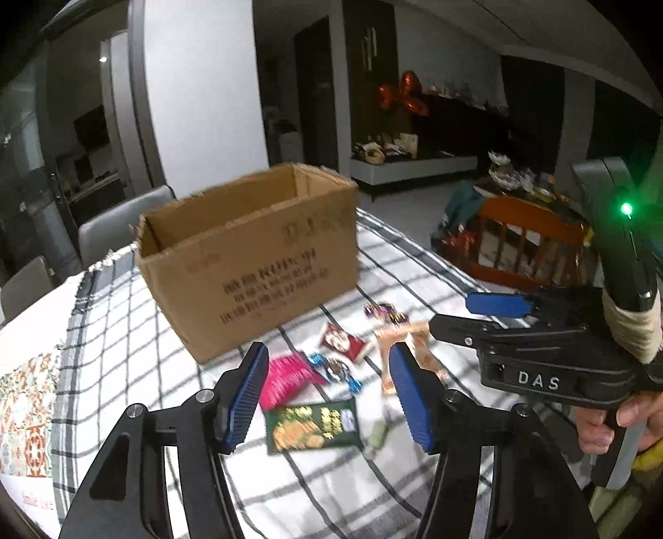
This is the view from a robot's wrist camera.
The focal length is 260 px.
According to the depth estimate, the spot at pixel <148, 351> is 28 cm from the camera.
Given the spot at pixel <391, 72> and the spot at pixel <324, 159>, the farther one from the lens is the spot at pixel <324, 159>.
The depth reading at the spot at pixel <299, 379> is 22 cm.
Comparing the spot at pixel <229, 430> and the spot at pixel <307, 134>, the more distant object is the spot at pixel <307, 134>.
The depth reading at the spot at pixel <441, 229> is 57 cm.
